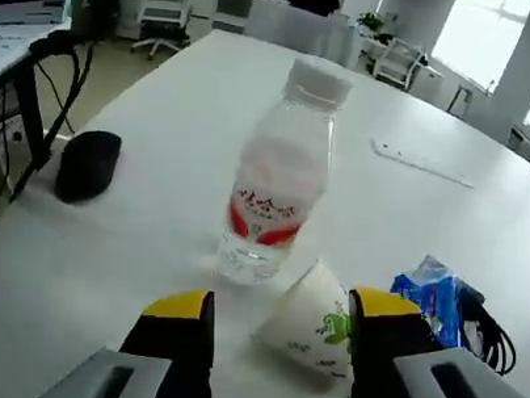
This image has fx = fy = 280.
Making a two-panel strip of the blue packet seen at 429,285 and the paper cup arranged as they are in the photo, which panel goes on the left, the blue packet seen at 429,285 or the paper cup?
the paper cup
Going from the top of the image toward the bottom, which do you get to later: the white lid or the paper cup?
the paper cup
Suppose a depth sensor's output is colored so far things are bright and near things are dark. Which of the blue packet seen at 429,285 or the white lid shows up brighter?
the blue packet
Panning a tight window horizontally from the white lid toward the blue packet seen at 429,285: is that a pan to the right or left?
right
